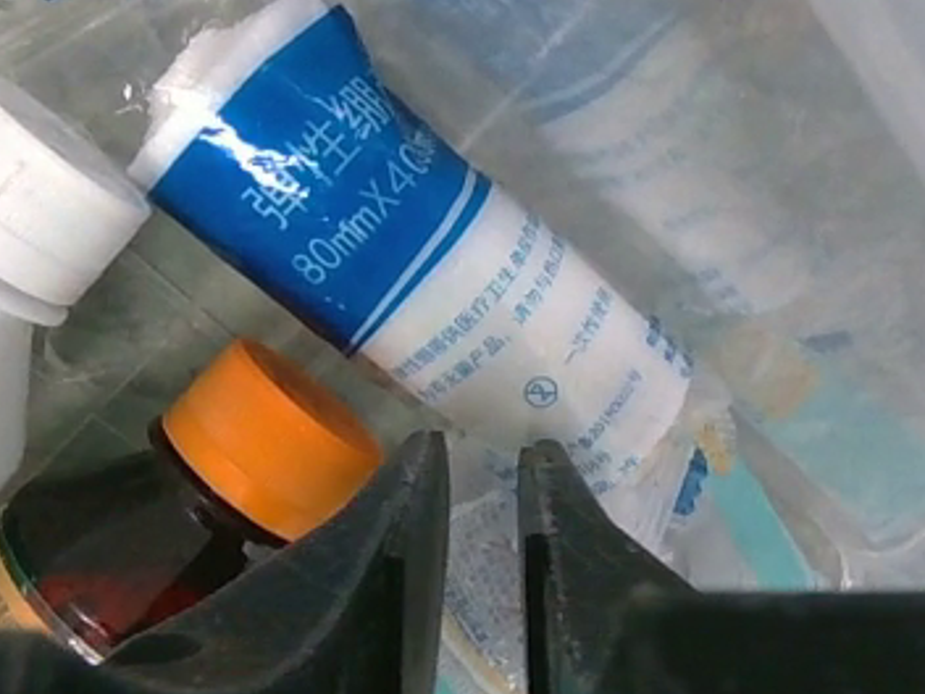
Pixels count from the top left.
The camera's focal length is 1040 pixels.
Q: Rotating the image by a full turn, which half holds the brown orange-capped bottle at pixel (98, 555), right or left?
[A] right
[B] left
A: [B] left
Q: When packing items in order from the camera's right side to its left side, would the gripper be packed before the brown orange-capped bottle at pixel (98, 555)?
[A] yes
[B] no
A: [A] yes
